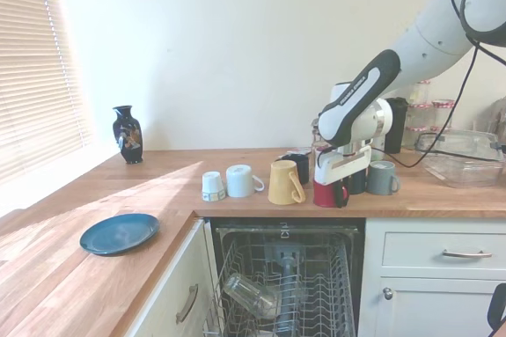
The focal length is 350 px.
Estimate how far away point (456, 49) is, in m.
0.58
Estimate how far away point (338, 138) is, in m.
0.78
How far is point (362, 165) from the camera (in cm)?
99.9
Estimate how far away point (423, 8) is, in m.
0.59
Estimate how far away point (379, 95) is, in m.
0.68
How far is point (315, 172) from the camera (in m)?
0.93
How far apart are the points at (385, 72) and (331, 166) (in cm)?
32.1
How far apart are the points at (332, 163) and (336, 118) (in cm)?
17.9
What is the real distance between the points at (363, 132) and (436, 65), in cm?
20.9
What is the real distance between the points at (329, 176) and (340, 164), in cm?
4.9
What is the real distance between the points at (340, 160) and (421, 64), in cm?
35.5
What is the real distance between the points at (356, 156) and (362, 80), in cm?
32.1
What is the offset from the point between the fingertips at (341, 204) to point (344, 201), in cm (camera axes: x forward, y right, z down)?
-0.8, 0.8, -0.8
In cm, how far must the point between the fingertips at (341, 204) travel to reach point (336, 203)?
1.5
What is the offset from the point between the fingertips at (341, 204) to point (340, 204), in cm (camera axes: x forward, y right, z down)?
-1.5, -0.6, -0.1
